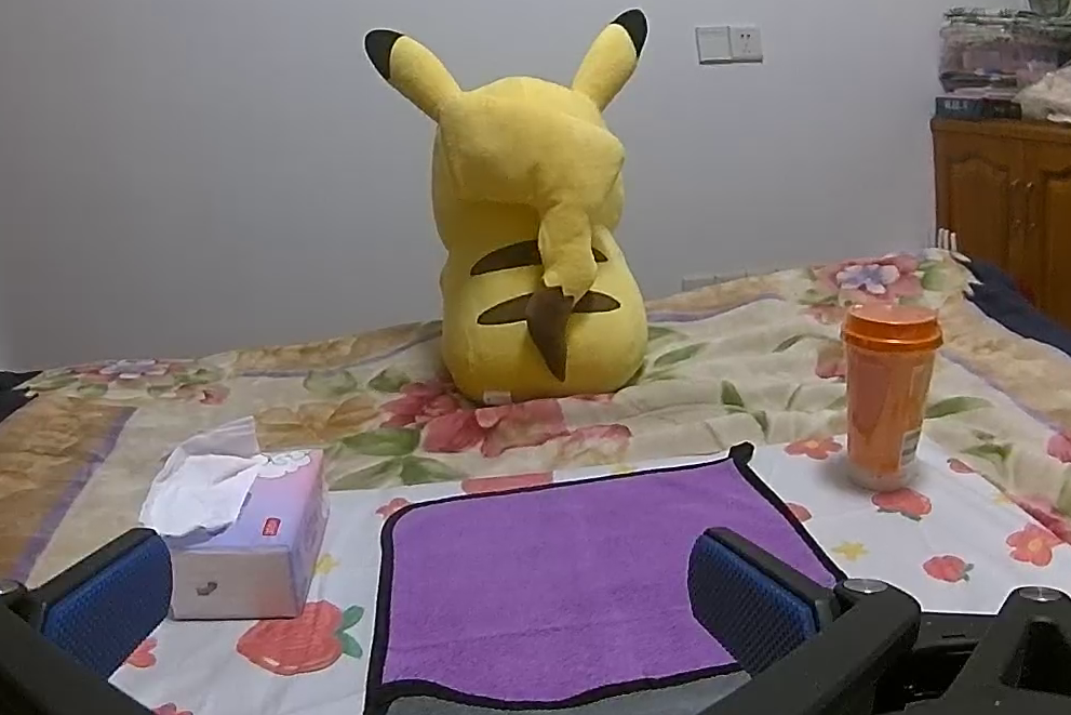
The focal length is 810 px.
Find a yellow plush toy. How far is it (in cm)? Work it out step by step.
Location: (538, 291)
Endpoints: (509, 78), (534, 397)
Apparent size = sqrt((534 - 509)^2 + (397 - 78)^2) = 320 px
Real size: about 35.3 cm
Distance from the camera = focal length * real size / apparent size = 810 * 35.3 / 320 = 89.4 cm
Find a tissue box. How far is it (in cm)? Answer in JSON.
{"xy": [251, 570], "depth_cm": 48.7}
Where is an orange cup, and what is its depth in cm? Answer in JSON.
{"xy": [893, 345], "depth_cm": 51.5}
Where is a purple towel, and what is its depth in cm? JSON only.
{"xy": [550, 594], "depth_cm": 48.6}
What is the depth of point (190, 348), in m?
1.93
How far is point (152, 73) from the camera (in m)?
1.74
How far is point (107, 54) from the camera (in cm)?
171.7
